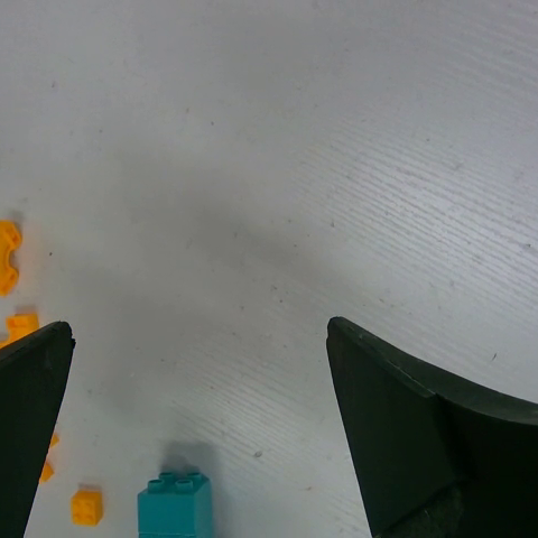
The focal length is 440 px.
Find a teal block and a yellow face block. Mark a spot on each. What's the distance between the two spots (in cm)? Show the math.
Teal block: pixel (175, 503), depth ≈ 22.3 cm
Yellow face block: pixel (85, 503), depth ≈ 26.4 cm
Gap across the image ≈ 6.1 cm
Depth gap = 26.4 − 22.3 = 4.1 cm
Total distance = √(gap across the image² + depth gap²) = √(6.1² + 4.1²) = 7.3 cm
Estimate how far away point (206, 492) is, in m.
0.243
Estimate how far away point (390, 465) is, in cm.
9.7
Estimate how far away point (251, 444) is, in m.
0.243
